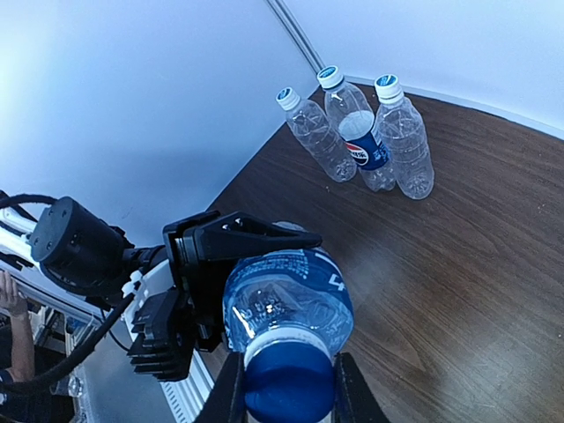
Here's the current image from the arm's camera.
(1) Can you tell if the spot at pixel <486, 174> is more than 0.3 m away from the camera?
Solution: Yes
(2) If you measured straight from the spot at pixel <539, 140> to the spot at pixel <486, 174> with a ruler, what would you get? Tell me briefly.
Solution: 0.128 m
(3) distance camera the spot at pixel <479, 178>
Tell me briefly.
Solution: Approximately 0.406 m.
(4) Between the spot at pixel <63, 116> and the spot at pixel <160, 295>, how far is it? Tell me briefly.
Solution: 0.609 m
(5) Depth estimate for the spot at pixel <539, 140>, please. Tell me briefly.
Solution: Maybe 0.368 m.
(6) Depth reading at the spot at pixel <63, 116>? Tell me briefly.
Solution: It's 0.513 m away.
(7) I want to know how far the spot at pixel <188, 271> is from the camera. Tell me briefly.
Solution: Roughly 0.187 m from the viewpoint.
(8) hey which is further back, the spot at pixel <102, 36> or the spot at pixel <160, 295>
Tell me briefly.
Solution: It would be the spot at pixel <102, 36>.
